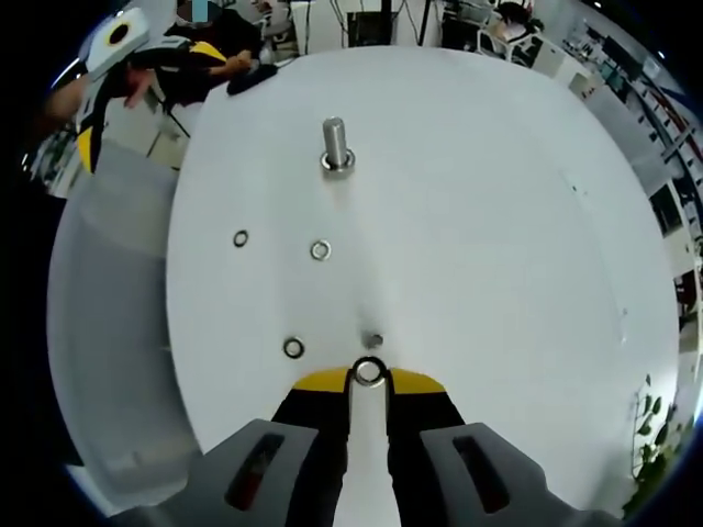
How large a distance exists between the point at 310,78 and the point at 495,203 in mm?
367

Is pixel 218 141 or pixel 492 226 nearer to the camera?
pixel 492 226

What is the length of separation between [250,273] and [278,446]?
7.10 inches

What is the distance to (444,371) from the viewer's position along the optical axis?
0.581 ft

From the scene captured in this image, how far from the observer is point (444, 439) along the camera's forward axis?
2.00 inches

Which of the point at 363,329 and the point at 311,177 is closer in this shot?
the point at 363,329

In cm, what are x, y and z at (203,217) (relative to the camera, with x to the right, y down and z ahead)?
(-18.3, -6.0, 22.6)

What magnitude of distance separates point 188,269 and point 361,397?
0.726 ft

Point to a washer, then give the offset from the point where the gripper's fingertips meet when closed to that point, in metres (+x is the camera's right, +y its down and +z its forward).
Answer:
(370,374), offset (0.002, -0.002, -0.003)

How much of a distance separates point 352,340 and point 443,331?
0.257 ft

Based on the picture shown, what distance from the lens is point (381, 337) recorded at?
181mm

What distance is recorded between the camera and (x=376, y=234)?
0.213 m

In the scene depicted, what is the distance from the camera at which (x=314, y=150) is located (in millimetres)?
246

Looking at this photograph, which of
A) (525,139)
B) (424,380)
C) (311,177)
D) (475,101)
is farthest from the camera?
(475,101)

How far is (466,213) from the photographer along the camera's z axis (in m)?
0.218

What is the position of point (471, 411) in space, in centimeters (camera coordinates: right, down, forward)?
(10.1, 12.9, 16.5)

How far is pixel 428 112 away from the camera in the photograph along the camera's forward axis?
10.54 inches

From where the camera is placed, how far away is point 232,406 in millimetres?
168
